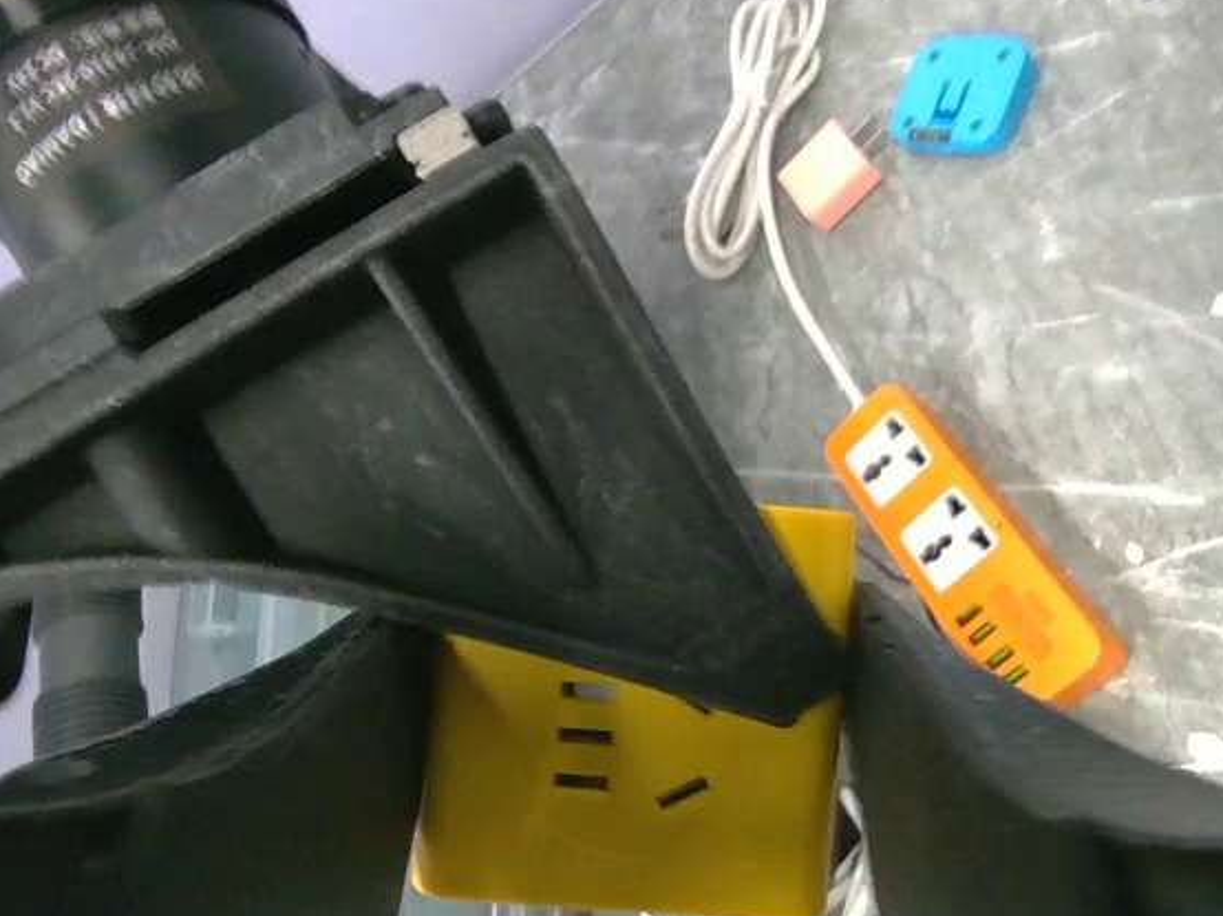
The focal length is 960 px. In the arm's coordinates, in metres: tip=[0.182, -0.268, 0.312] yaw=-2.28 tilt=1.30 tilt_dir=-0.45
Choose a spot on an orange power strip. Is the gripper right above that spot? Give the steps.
Orange power strip: at (1007, 605)
Spot straight below the gripper: (645, 596)
Gap right in the picture ~ -0.056 m (measured parallel to the ground, though from here the point appears right of the landing spot)
Gap up in the picture ~ 0.044 m
Picture right, in the arm's axes = (cos(yaw), sin(yaw)) = (cos(-2.28), sin(-2.28)) = (-0.651, -0.759)
Picture up, in the arm's axes = (-sin(yaw), cos(yaw)) = (0.759, -0.651)
Move = gap right * picture right + gap up * picture up = -0.056 * (-0.651, -0.759) + 0.044 * (0.759, -0.651) = (0.070, 0.014) m
Goal = tip + move = (0.182, -0.268) + (0.070, 0.014) = (0.252, -0.254) m
Length of the move = sqrt(0.070**2 + 0.014**2) = 0.071 m
Lined up (within 0.02 m)? 0.071 >= 0.02, so no
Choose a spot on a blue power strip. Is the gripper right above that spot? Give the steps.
Blue power strip: at (956, 115)
Spot straight below the gripper: (645, 596)
Gap right in the picture ~ -0.063 m (measured parallel to the ground, though from here the point appears right of the landing spot)
Gap up in the picture ~ 0.294 m
Picture right, in the arm's axes = (cos(yaw), sin(yaw)) = (cos(-2.28), sin(-2.28)) = (-0.651, -0.759)
Picture up, in the arm's axes = (-sin(yaw), cos(yaw)) = (0.759, -0.651)
Move = gap right * picture right + gap up * picture up = -0.063 * (-0.651, -0.759) + 0.294 * (0.759, -0.651) = (0.264, -0.144) m
Goal = tip + move = (0.182, -0.268) + (0.264, -0.144) = (0.446, -0.412) m
Length of the move = sqrt(0.264**2 + (-0.144)**2) = 0.301 m
Lined up (within 0.02 m)? 0.301 >= 0.02, so no
